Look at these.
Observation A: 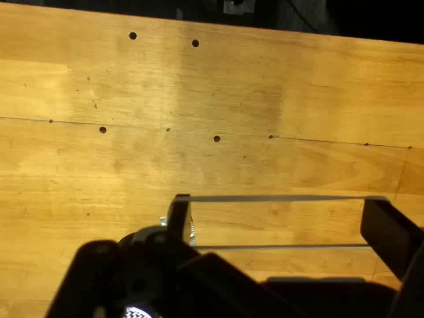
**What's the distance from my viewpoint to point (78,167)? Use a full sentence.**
In camera coordinates, point (78,167) has a depth of 46.9 centimetres.

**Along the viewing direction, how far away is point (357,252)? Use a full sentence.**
The camera is separated from point (357,252) by 53.6 centimetres.

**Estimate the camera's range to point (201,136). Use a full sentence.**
From where the picture was taken, point (201,136) is about 45.8 centimetres away.

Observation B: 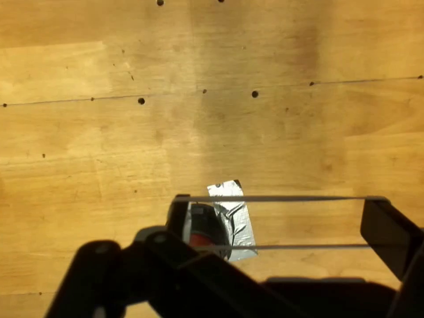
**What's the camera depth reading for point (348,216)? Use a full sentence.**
The camera sees point (348,216) at a depth of 48.2 centimetres.

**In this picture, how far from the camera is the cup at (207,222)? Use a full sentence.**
The camera is separated from the cup at (207,222) by 45.2 centimetres.

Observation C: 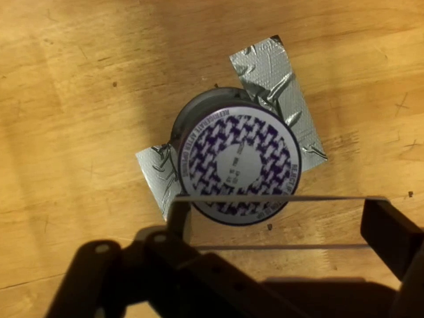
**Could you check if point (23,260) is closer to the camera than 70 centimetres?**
Yes

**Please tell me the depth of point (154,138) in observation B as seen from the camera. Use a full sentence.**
The depth of point (154,138) in observation B is 46.7 centimetres.

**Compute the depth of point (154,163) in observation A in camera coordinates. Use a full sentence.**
Relative to the camera, point (154,163) in observation A sits at a depth of 47.0 centimetres.

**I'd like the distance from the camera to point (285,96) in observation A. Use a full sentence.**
Looking through the camera, point (285,96) in observation A is about 44.2 centimetres away.

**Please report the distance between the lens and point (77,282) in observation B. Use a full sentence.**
Relative to the camera, point (77,282) in observation B sits at a depth of 9.2 centimetres.

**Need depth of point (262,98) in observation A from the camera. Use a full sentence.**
The camera is separated from point (262,98) in observation A by 44.2 centimetres.

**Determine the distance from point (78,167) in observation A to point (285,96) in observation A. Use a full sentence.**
Point (78,167) in observation A and point (285,96) in observation A are 30.9 centimetres apart.

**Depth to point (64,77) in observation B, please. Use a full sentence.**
Measured from the camera, point (64,77) in observation B is 45.1 centimetres away.

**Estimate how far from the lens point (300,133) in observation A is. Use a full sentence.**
In camera coordinates, point (300,133) in observation A has a depth of 46.1 centimetres.

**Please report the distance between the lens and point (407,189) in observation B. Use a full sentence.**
The estimated depth of point (407,189) in observation B from the camera is 46.4 centimetres.

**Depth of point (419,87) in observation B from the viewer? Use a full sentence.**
The distance from the camera to point (419,87) in observation B comes out to 42.9 centimetres.

